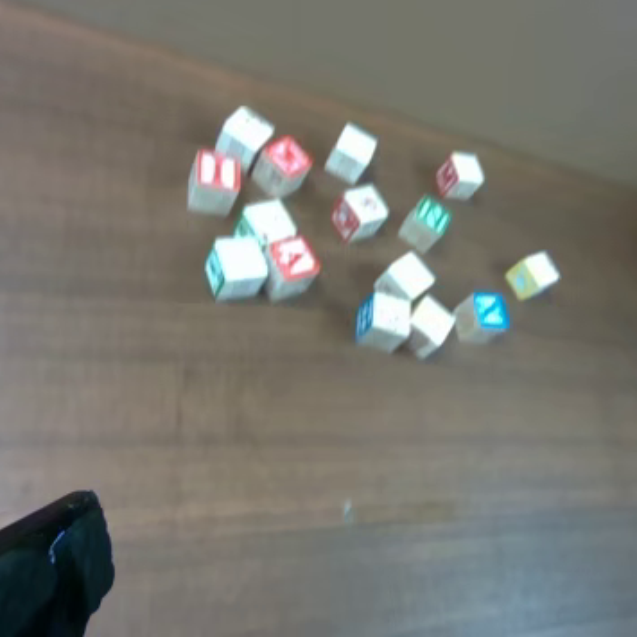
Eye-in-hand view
Prompt: Which side of the pale cube at (349, 160), left or right in the image, would need padding to protect it from a sideways knock against the baseball cube at (234, 266)?
Response: left

Prompt: Sliding the baseball cube at (234, 266) straight sideways in the image until it meets the pale cube at (349, 160), which direction would it travel: left or right?
Response: right

